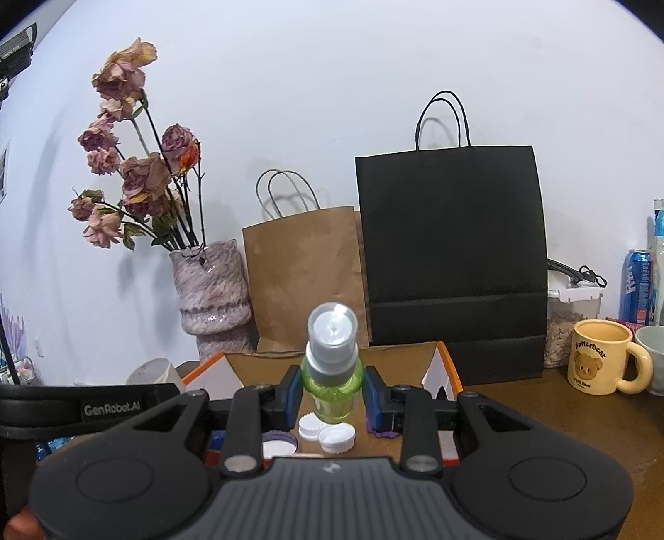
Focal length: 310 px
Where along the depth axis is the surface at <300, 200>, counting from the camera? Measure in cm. 52.2 centimeters
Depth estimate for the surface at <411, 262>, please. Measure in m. 0.393 meters
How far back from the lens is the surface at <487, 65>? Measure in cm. 37.8 centimeters
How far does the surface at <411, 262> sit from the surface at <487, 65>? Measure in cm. 40.9 centimeters
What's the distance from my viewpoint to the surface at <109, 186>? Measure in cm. 62.7 centimeters
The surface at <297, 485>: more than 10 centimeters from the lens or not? No
